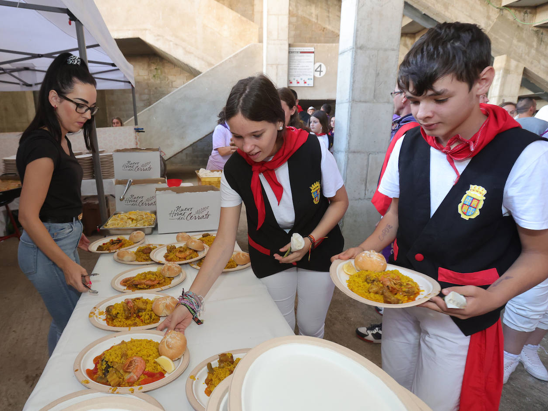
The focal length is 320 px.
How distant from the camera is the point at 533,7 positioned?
26.7 feet

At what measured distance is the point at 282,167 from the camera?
1619mm

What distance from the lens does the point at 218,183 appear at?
4.04 m

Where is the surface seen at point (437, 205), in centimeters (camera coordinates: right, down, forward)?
(61, 0, 120)

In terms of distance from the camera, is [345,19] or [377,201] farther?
[345,19]

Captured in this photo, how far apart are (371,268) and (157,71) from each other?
1248cm

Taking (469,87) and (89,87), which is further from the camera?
(89,87)

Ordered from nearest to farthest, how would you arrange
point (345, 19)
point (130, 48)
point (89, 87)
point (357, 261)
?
point (357, 261) → point (89, 87) → point (345, 19) → point (130, 48)

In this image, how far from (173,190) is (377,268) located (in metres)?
1.58

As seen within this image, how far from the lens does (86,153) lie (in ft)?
15.3

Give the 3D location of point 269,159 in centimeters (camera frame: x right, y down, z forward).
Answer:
(-2, -23, 159)

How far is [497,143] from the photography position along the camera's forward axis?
3.44ft

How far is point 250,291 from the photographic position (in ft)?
5.13

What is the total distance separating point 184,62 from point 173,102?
223 centimetres

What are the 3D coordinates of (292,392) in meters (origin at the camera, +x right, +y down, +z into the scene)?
(0.04, 0.40, 0.67)

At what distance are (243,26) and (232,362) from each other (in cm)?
1034

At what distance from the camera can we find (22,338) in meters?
2.69

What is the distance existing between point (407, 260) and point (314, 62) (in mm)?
7745

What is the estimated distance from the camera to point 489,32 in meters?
8.01

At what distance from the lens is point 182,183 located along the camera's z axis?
162 inches

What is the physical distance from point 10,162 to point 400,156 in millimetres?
5051

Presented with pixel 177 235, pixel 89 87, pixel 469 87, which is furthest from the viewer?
pixel 177 235

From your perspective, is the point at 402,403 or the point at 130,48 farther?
the point at 130,48
